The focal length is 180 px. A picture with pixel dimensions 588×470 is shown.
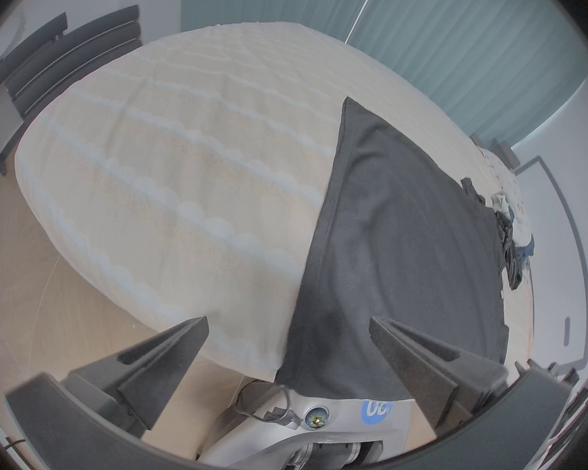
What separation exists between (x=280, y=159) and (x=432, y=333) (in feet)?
0.902

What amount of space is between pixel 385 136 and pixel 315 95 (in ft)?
0.476

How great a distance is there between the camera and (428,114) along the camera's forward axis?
0.544m

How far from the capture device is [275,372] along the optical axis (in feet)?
0.403

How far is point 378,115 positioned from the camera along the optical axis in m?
0.302

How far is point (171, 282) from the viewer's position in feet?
0.374

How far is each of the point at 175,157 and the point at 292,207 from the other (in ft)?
0.424

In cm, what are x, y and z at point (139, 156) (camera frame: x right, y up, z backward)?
(-15.6, 8.1, -13.3)

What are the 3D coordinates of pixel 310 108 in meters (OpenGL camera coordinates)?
(0.028, 0.199, -0.242)

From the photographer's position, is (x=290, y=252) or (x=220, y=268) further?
(x=290, y=252)

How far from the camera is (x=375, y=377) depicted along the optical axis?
13.2 centimetres

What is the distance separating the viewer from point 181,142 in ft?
0.504

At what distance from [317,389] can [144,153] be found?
275 millimetres

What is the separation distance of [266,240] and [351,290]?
0.088 metres

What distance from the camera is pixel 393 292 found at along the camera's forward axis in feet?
0.544

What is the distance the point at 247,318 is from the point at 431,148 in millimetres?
547

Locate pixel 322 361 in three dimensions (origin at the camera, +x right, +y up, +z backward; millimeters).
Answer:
(24, -103, -124)

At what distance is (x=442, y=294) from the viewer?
191 mm

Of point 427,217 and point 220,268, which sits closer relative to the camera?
point 220,268

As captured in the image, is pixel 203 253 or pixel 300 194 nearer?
pixel 203 253

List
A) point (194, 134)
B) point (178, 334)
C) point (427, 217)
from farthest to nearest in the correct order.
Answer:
1. point (427, 217)
2. point (194, 134)
3. point (178, 334)

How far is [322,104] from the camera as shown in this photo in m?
0.258

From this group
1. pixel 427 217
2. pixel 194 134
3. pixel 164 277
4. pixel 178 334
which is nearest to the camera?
pixel 178 334
